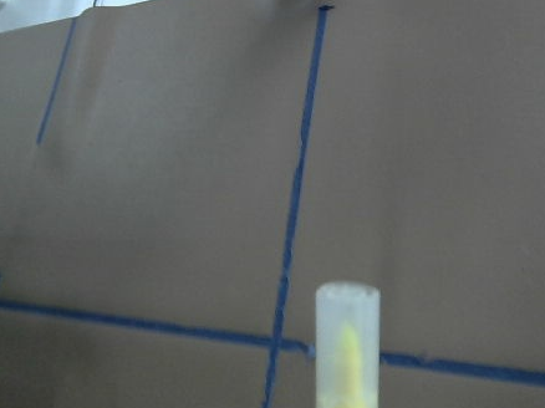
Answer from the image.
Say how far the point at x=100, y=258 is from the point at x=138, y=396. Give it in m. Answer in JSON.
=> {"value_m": 0.162}
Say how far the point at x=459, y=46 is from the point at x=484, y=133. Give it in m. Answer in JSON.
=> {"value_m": 0.091}
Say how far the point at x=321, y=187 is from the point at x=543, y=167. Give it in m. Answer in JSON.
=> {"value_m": 0.189}
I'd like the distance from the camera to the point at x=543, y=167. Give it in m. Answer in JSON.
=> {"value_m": 0.439}
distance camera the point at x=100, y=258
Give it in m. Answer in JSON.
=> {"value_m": 0.641}
